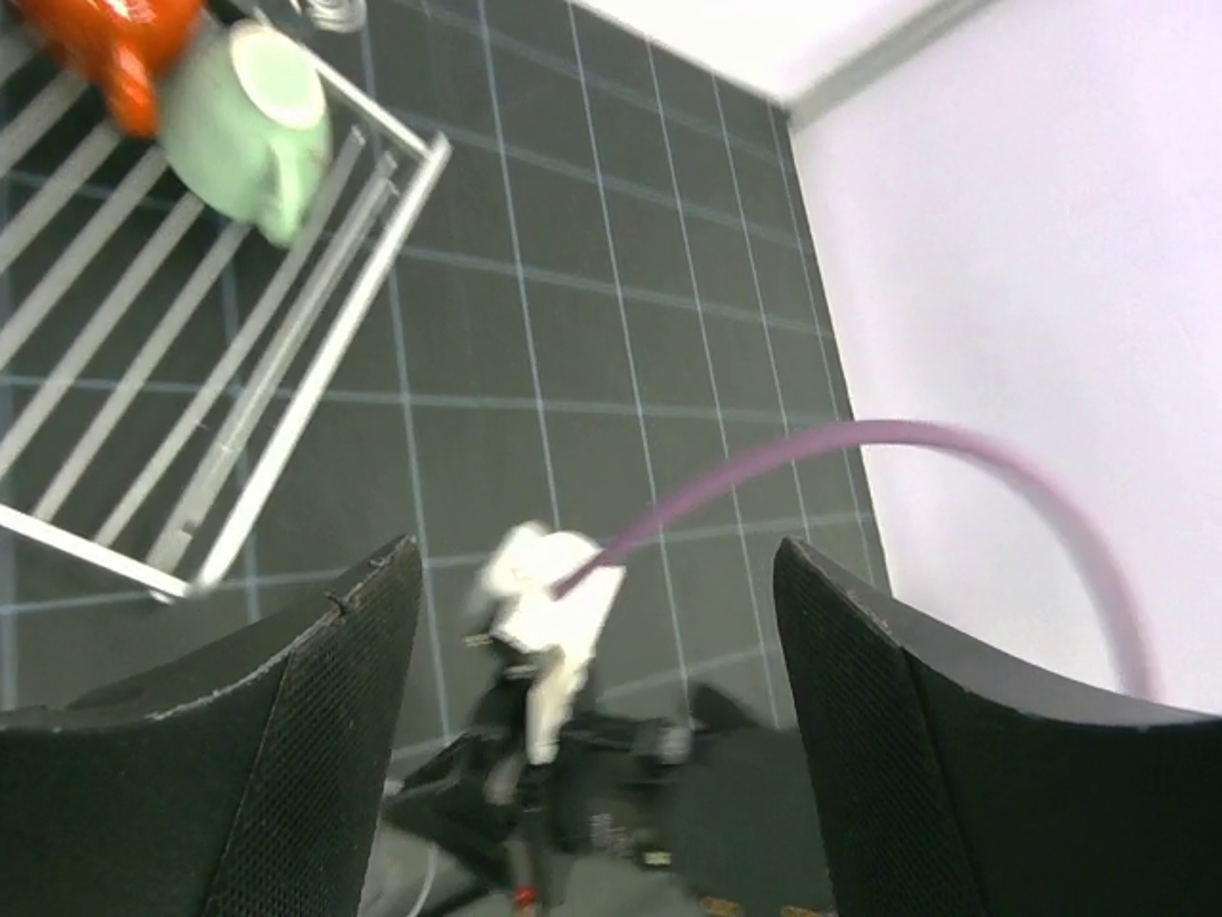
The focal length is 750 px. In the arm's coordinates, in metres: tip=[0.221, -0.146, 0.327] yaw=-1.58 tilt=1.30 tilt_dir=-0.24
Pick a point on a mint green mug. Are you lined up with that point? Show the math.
Mint green mug: at (243, 138)
Going straight down, the gripper lands at: (198, 660)
Error right in the image: about -0.043 m (measured in the arm's xy plane; from this camera angle, the point appears right of the landing spot)
Error up in the image: about 0.239 m
Image right, in the arm's axes = (cos(yaw), sin(yaw)) = (cos(-1.58), sin(-1.58)) = (-0.009, -1.000)
Image up, in the arm's axes = (-sin(yaw), cos(yaw)) = (1.000, -0.009)
Move = error right * image right + error up * image up = -0.043 * (-0.009, -1.000) + 0.239 * (1.000, -0.009) = (0.239, 0.041) m
New position = tip + move = (0.221, -0.146) + (0.239, 0.041) = (0.460, -0.105) m
Distance to move = sqrt(0.239^2 + 0.041^2) = 0.242 m
Lined up (within 0.02 m)? 0.242 >= 0.02, so no
